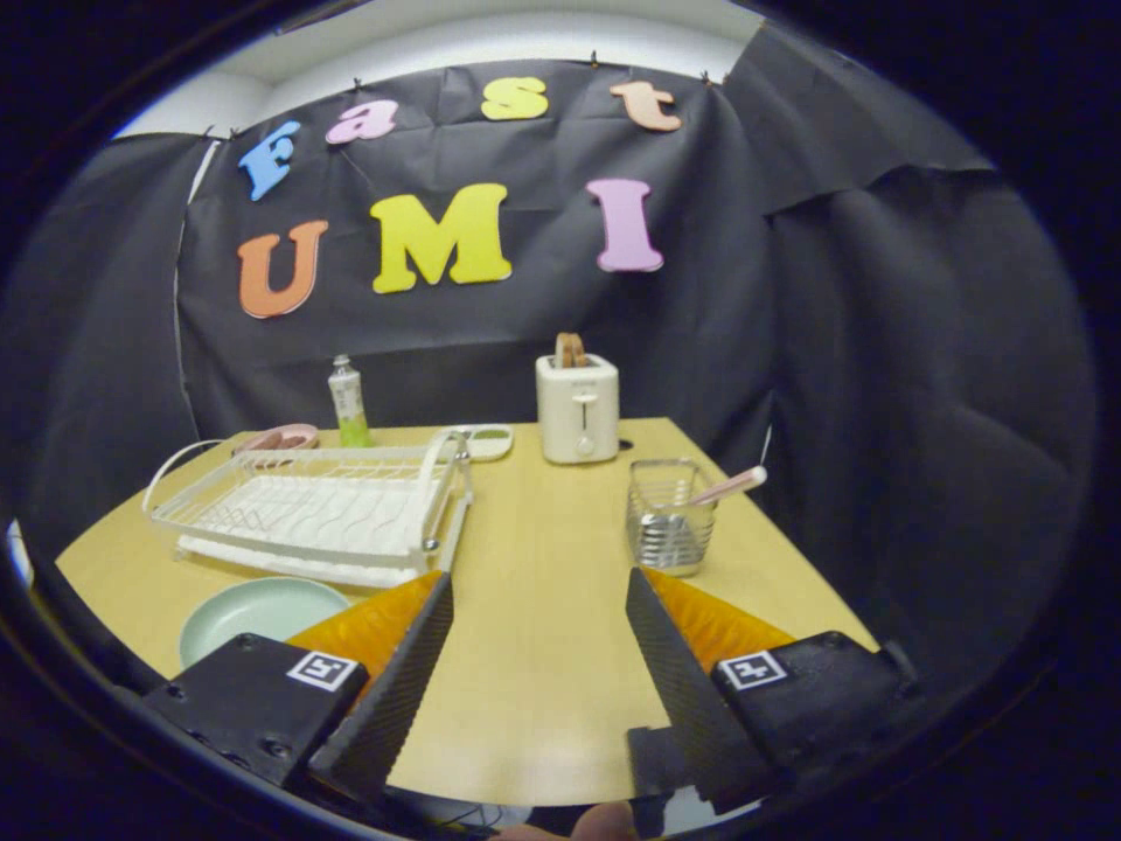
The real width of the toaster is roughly 0.13 m.
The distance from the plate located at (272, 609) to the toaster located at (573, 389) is 0.51 m.
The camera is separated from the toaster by 0.57 m.
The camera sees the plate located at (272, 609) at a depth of 0.24 m.
